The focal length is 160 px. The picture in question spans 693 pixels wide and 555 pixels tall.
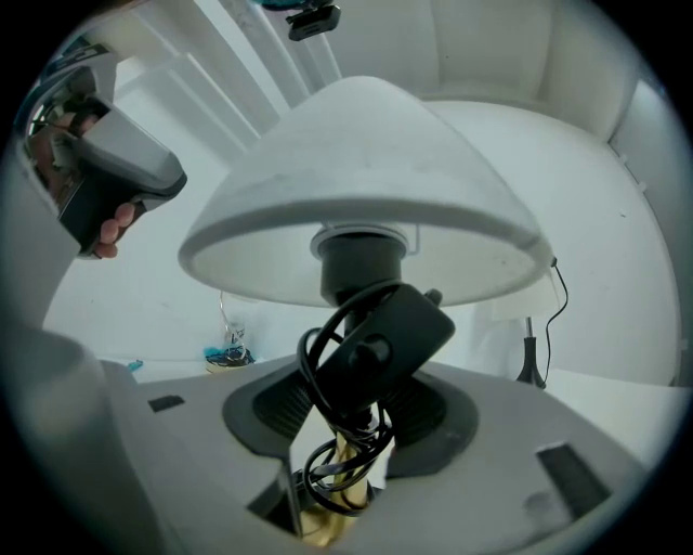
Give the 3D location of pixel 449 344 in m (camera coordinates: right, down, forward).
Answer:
(0.311, 0.210, 0.431)

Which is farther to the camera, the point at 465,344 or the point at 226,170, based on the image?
the point at 226,170

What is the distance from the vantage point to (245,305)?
2.251ft

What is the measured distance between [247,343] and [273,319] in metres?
0.192

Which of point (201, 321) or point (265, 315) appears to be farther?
point (265, 315)

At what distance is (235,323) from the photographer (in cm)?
60.3

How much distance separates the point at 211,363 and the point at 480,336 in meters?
0.859

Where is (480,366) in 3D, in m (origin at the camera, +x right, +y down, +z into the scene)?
(0.398, 0.275, 0.374)

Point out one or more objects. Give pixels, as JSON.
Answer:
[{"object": "gold stem", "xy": [324, 525]}]

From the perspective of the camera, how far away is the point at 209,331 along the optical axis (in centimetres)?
50.8

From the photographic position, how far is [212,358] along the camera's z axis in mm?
449

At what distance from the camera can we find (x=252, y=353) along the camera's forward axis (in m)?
0.660

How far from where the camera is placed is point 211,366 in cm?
39.3

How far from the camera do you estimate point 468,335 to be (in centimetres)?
41.7

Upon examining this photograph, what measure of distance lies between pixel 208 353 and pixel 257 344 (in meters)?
0.228

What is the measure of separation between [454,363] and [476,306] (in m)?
0.191

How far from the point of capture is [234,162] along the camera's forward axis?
629 mm
